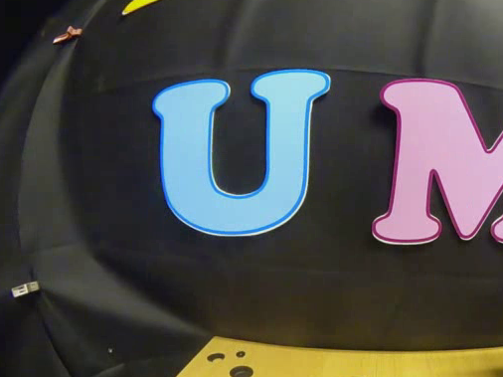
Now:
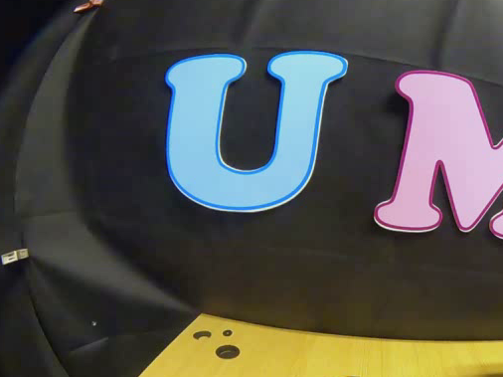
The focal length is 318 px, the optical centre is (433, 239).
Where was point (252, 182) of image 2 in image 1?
[249, 205]
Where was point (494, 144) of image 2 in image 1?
[487, 148]
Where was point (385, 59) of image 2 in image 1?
[367, 71]
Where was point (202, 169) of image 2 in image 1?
[198, 196]
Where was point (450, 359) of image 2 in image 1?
[463, 368]
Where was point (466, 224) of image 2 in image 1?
[467, 232]
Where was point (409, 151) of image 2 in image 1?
[401, 163]
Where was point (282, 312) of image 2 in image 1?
[293, 331]
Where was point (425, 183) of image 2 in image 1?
[421, 193]
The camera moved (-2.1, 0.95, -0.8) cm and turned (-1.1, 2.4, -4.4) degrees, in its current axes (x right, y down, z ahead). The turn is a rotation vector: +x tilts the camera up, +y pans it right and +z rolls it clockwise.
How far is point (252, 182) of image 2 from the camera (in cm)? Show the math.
In image 1: (249, 205)
Lens distortion: too large to triangulate
Estimated depth ≈ 44.3 cm
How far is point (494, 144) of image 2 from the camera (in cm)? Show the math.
In image 1: (487, 148)
Lens distortion: too large to triangulate
Estimated depth ≈ 50.4 cm
